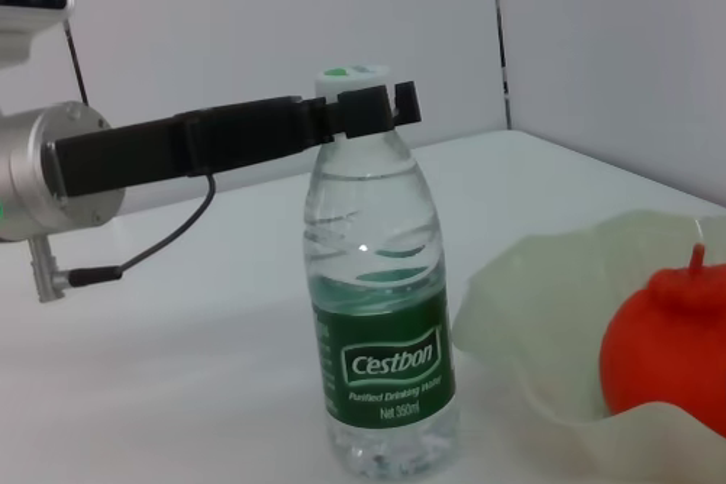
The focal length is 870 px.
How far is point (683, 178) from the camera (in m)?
0.727
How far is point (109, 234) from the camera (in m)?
0.747
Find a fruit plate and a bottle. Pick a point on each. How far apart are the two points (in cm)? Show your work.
Fruit plate: pixel (539, 307), depth ~ 46.9 cm
Bottle: pixel (371, 242), depth ~ 36.3 cm
Offset across the image ~ 8.9 cm
Depth offset = 46.9 - 36.3 = 10.6 cm
Straight-line distance = sqrt(offset across the image**2 + depth offset**2) = sqrt(8.9**2 + 10.6**2) = 13.8 cm
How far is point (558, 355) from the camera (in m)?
0.451
